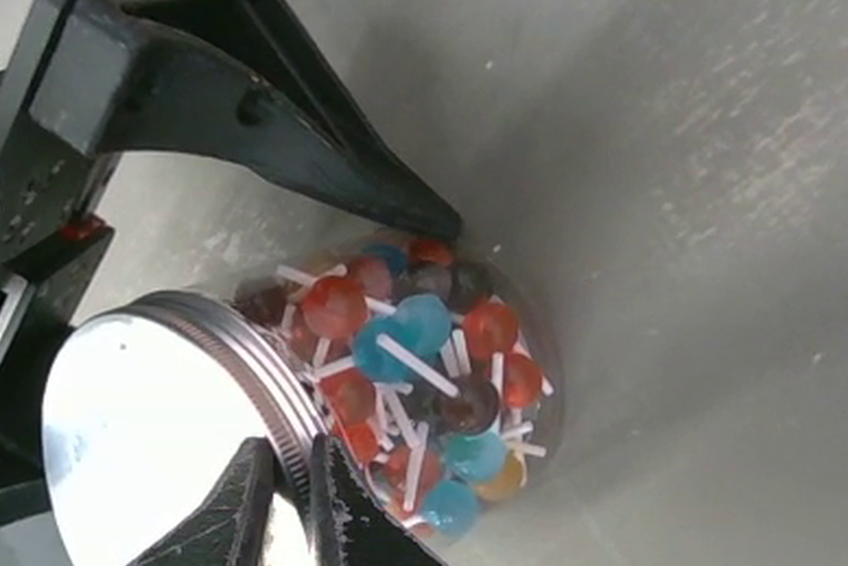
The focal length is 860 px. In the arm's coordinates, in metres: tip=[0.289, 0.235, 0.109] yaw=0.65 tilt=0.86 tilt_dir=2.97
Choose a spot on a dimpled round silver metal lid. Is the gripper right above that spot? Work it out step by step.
Dimpled round silver metal lid: pixel (165, 381)
Spot straight below the gripper: (503, 348)
Offset right in the image: about -0.034 m
Offset up in the image: about 0.005 m (as if seen from straight overhead; perspective puts the point's pixel below the landing spot)
Image right, in the arm's axes = (cos(yaw), sin(yaw)) = (cos(0.65), sin(0.65)) = (0.796, 0.605)
Image up, in the arm's axes = (-sin(yaw), cos(yaw)) = (-0.605, 0.796)
Move = offset right * image right + offset up * image up = -0.034 * (0.796, 0.605) + 0.005 * (-0.605, 0.796) = (-0.030, -0.017) m
New position = tip + move = (0.289, 0.235) + (-0.030, -0.017) = (0.259, 0.218) m
Length of the move = sqrt((-0.030)^2 + (-0.017)^2) = 0.034 m
Lined up (within 0.02 m)? 0.034 >= 0.02, so no
